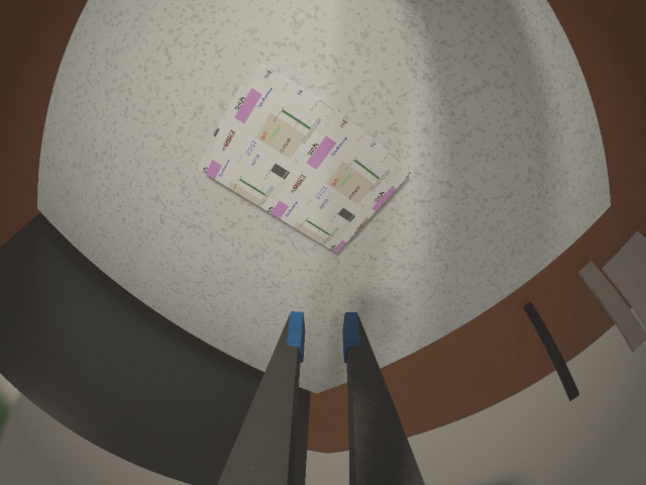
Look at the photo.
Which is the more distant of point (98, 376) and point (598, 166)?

Point (98, 376), I'd say.

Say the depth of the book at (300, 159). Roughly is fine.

Looks like 272 mm.

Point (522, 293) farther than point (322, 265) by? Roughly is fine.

by 1031 mm

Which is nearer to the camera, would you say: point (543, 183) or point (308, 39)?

Point (308, 39) is nearer the lens.

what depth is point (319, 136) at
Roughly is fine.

It's roughly 258 mm from the lens.

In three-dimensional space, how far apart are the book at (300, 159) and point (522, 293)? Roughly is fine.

1882 mm or so.

